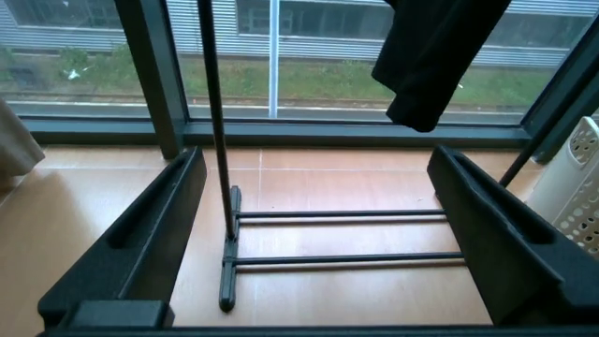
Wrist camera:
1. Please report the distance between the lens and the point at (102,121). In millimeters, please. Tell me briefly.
Somewhere near 1251 millimetres.
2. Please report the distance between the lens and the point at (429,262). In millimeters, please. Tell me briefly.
Somewhere near 918 millimetres.
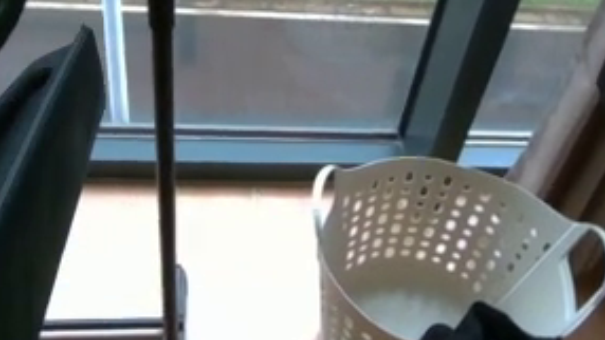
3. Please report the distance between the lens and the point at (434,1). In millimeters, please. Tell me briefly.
Somewhere near 1305 millimetres.
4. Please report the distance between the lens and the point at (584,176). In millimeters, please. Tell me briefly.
Somewhere near 1260 millimetres.
